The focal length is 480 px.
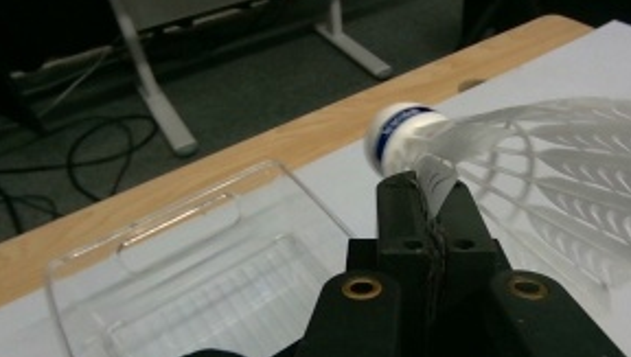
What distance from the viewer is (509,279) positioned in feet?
0.24

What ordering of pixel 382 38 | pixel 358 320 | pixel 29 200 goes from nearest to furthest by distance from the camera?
pixel 358 320 < pixel 29 200 < pixel 382 38

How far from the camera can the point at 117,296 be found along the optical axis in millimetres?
364

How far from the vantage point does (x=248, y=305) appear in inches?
13.57

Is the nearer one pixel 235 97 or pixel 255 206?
pixel 255 206

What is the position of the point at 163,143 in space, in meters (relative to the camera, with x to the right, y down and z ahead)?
(-0.477, -0.109, 1.583)

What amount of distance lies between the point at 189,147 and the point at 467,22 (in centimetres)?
100.7

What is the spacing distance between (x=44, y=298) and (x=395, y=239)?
0.36 metres

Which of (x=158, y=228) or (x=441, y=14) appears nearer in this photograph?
(x=158, y=228)

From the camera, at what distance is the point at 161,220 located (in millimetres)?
424

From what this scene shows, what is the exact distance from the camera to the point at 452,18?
2114 mm

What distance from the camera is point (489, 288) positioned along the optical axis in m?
0.07

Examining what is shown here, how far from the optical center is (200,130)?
1.63 metres

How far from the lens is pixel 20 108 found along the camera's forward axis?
1367 mm

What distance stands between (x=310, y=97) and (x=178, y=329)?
4.731 ft

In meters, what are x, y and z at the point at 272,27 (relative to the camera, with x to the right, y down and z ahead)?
(-0.182, -0.666, 2.164)

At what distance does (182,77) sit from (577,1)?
4.538 ft
